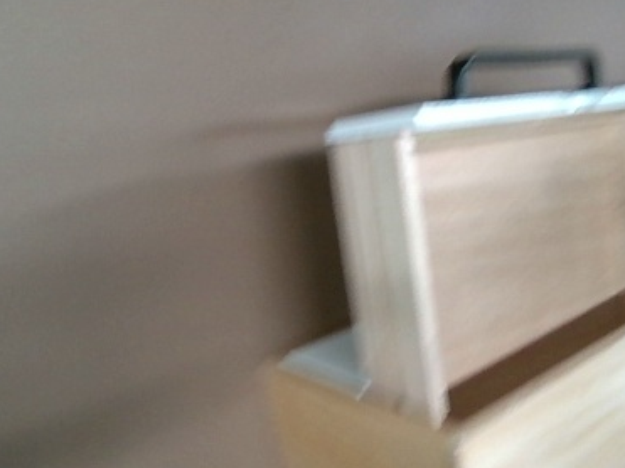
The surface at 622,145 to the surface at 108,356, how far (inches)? 19.6
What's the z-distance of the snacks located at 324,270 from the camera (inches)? Not in the image
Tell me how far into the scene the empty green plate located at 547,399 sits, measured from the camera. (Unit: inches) Not in this picture
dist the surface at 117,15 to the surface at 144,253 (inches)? 6.0
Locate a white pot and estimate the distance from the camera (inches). No white pot in view
